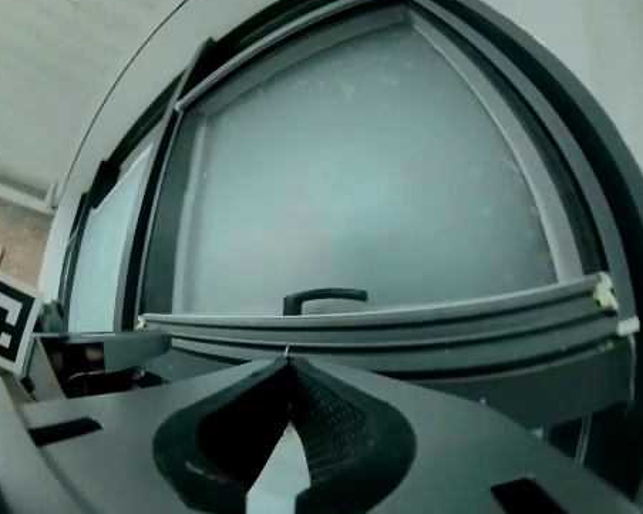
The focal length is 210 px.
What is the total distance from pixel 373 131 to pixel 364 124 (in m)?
0.028

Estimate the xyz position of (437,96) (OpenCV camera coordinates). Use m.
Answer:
(0.227, -0.297, 0.330)

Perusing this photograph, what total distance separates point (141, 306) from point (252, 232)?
13.16 inches

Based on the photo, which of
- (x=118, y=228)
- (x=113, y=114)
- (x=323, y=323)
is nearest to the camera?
(x=323, y=323)

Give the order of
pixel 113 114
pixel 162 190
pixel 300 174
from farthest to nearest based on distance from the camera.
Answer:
pixel 113 114 > pixel 162 190 > pixel 300 174

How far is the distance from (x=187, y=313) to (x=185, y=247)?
0.180 meters

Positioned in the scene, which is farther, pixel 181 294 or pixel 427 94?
pixel 181 294

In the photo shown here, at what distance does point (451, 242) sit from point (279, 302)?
0.283 m

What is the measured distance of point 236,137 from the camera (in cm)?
53.5

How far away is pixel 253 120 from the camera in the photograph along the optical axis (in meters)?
0.522

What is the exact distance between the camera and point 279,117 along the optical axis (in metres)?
0.480

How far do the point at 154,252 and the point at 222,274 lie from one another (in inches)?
8.63

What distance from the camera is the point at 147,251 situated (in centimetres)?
43.6

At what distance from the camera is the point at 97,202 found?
1285mm

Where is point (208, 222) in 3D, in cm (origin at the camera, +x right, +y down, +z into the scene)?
(-28.5, -8.7, 49.2)

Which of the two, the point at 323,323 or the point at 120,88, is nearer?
the point at 323,323

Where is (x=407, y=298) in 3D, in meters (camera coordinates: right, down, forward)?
(0.119, 0.056, 0.288)

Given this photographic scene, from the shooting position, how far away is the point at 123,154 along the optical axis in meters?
1.327

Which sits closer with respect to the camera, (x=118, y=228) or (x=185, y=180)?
(x=185, y=180)

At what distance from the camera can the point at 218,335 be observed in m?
0.312

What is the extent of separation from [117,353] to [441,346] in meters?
0.305

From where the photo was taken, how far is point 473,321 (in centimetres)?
19.7

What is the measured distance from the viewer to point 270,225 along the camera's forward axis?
0.408 meters
